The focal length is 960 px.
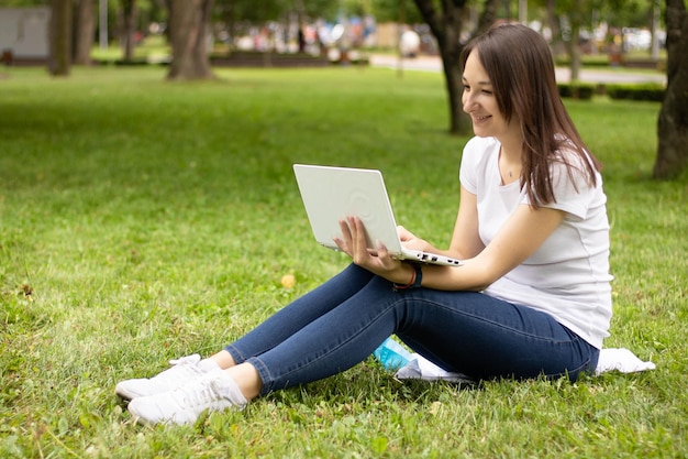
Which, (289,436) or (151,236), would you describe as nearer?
(289,436)

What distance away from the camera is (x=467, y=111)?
3.26 meters

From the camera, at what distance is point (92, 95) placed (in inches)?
784

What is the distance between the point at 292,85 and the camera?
1069 inches

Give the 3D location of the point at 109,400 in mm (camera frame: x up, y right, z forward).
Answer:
(-593, -816, 3350)

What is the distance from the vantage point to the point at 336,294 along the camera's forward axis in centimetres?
342

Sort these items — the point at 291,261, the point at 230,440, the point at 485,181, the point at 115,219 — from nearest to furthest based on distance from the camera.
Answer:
the point at 230,440 < the point at 485,181 < the point at 291,261 < the point at 115,219

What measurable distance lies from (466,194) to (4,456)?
72.7 inches

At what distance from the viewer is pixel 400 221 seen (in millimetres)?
7047

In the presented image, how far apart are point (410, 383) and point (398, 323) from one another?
1.56 feet

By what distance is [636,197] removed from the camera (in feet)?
26.7

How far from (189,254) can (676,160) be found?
4.97 metres

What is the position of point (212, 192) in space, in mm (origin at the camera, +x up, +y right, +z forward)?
(324, -1138, 8344)

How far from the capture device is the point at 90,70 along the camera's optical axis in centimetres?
3438

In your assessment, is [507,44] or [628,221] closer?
[507,44]

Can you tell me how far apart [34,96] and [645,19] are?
53229mm

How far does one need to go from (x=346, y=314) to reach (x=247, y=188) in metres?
5.47

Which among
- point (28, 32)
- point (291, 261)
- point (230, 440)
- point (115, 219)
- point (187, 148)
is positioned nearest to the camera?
point (230, 440)

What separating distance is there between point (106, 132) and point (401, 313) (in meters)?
10.1

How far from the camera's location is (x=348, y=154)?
11078mm

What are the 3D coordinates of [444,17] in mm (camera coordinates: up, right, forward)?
(2843, 1348, 12906)

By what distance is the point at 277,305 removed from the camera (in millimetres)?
4809
